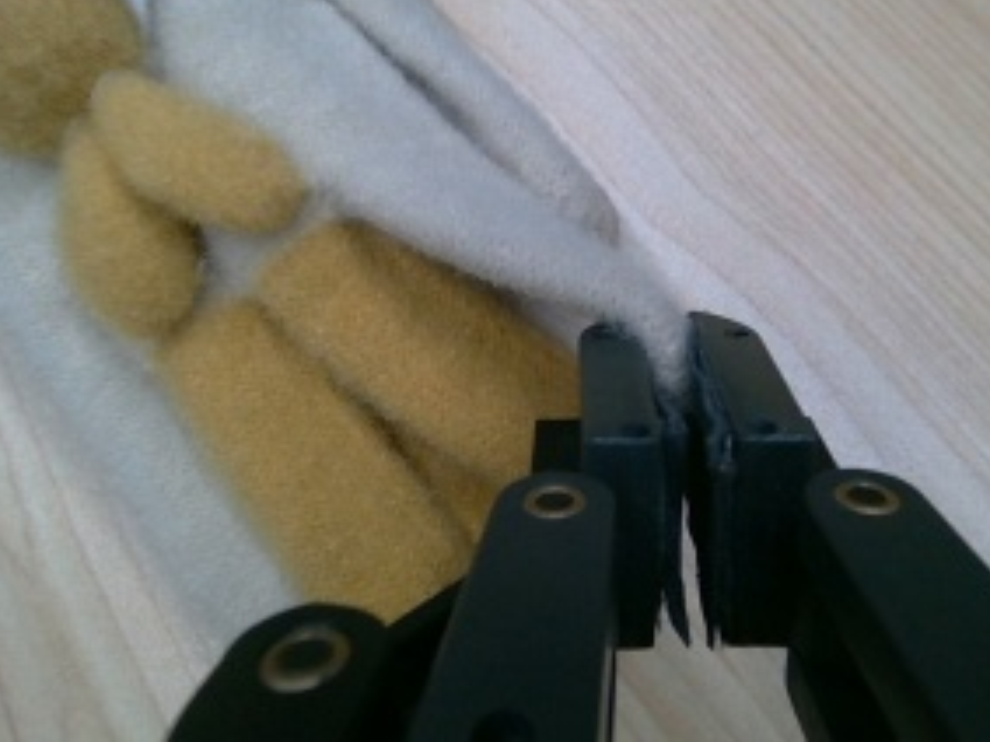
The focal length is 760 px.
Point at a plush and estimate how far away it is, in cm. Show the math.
Pixel: (250, 204)
Edges: (13, 354), (448, 30)
Size in the image = √((448 − 13)² + (354 − 30)²) = 542 px
Real size ≈ 7.5 cm
Depth = focal length × real size ÷ size in the image = 760 × 7.5 ÷ 542 = 10.5 cm
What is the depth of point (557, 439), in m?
0.09
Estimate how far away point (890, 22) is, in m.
0.18
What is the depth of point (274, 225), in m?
0.10
